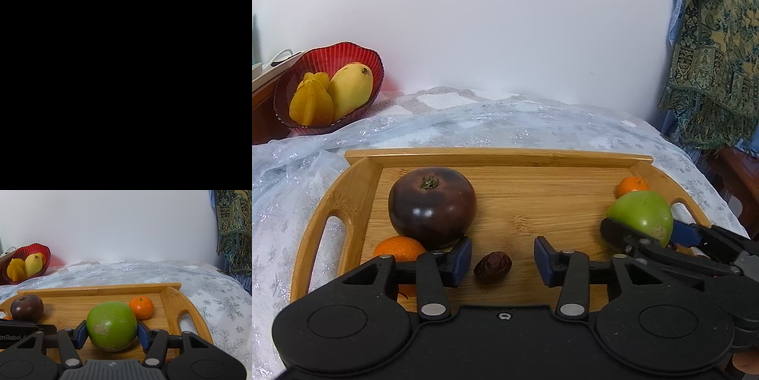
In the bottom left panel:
**Question:** need width of the green apple near (111, 326)
Tell me briefly.
**Answer:** Roughly 4.7 centimeters.

**Question:** Compute the depth of the green apple near (111, 326) in camera coordinates. Answer in a sentence.
**Answer:** The depth is 11.2 centimeters.

